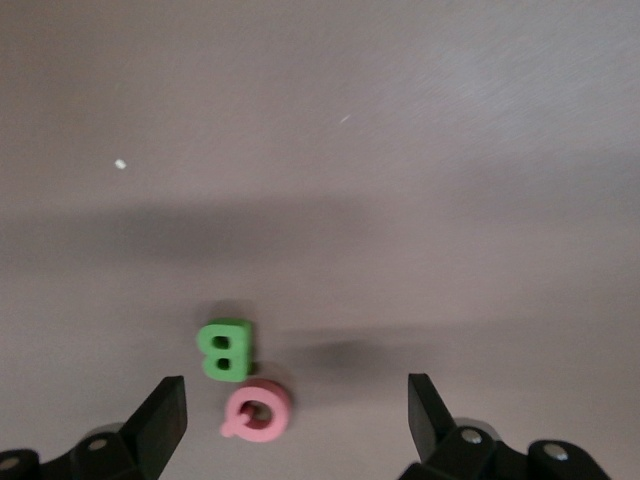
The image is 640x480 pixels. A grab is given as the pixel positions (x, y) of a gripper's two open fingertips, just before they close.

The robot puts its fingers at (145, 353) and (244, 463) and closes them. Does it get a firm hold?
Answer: No

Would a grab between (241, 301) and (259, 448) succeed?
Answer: Yes

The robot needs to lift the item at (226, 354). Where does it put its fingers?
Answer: [[191, 319], [289, 435]]

